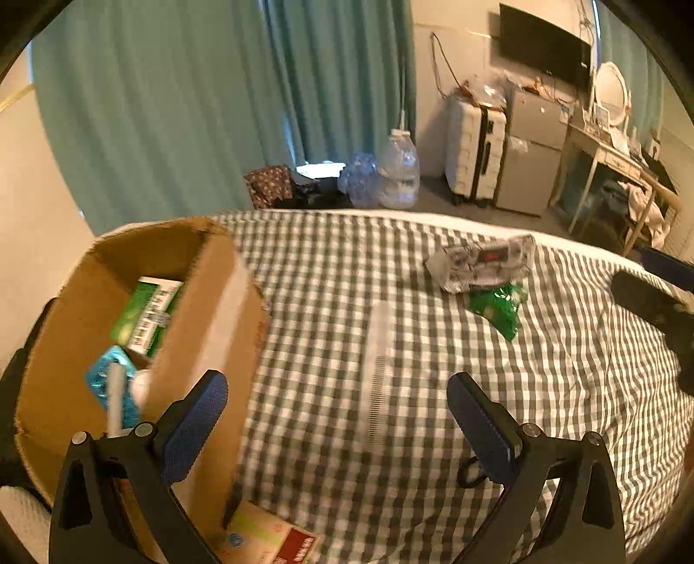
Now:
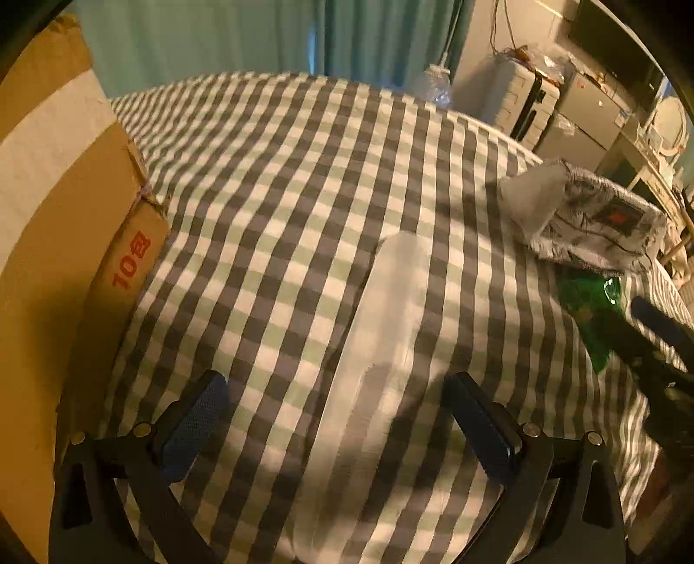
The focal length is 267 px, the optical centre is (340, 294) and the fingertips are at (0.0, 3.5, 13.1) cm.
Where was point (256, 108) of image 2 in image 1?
[291, 242]
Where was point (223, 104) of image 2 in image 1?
[270, 240]
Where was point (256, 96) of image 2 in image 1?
[289, 234]
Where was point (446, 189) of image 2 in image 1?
[400, 272]
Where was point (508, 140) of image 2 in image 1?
[437, 222]
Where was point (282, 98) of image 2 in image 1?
[305, 235]
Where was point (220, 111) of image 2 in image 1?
[270, 245]
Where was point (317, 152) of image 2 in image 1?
[333, 268]
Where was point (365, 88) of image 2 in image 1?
[349, 220]
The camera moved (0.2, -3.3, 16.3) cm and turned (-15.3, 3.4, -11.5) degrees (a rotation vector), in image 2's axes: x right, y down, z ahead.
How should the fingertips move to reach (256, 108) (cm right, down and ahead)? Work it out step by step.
Same point in image 1: (291, 242)
Lens distortion: too large to triangulate
Depth by eye ≈ 16.7 cm
Right of the camera ≈ -6.8 cm
Down from the camera ≈ -14.9 cm
Offset = (right, down, depth) - fingertips = (-6.8, -14.9, 16.7) - (0.0, 3.5, 13.1) = (-6.8, -18.4, 3.6) cm
Between the fingers? no
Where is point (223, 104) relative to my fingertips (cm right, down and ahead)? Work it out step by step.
Same point in image 1: (270, 240)
Lens distortion: too large to triangulate
Depth by eye ≈ 17.0 cm
Right of the camera ≈ -10.1 cm
Down from the camera ≈ -16.4 cm
Offset = (right, down, depth) - fingertips = (-10.1, -16.4, 17.0) - (0.0, 3.5, 13.1) = (-10.1, -19.9, 3.9) cm
Between the fingers? no
